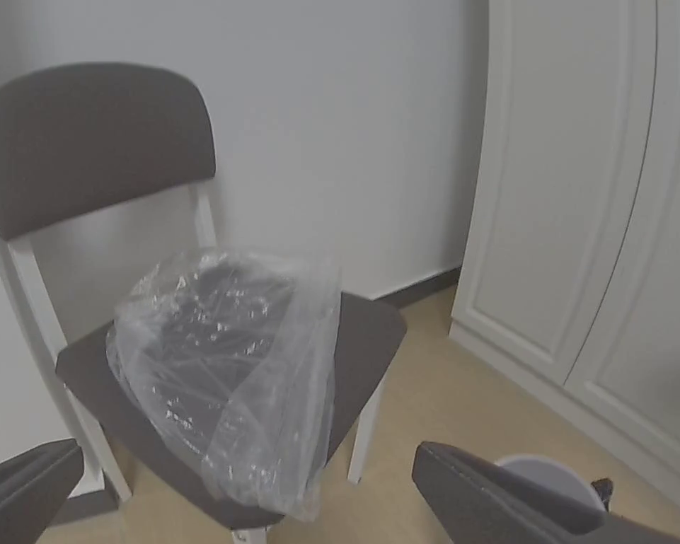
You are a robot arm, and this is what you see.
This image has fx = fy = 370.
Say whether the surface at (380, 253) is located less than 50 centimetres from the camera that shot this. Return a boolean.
false

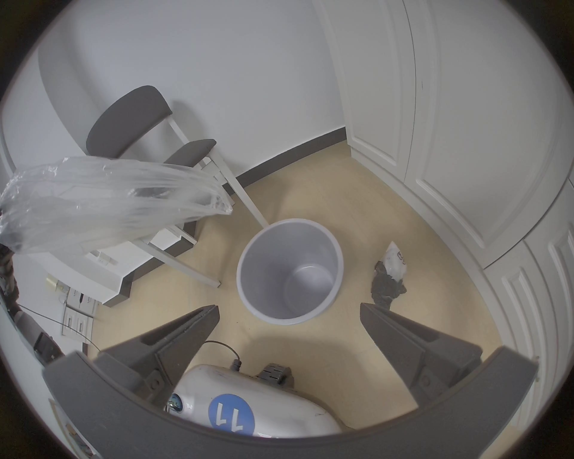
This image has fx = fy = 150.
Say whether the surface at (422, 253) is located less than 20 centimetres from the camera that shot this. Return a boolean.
false

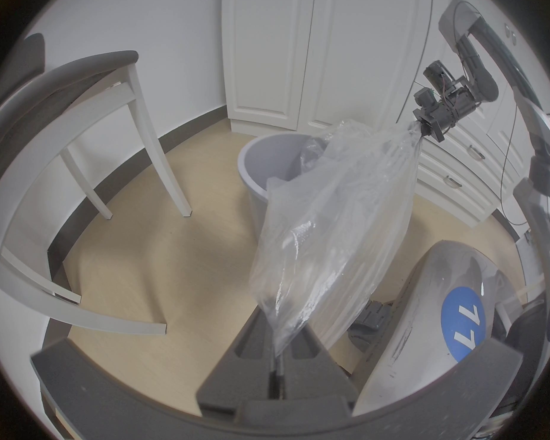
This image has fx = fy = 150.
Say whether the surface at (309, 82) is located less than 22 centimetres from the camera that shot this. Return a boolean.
false

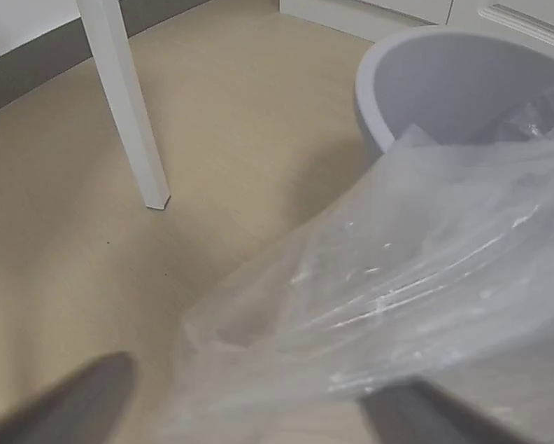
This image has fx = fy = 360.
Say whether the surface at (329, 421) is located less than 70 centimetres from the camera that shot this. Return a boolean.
true

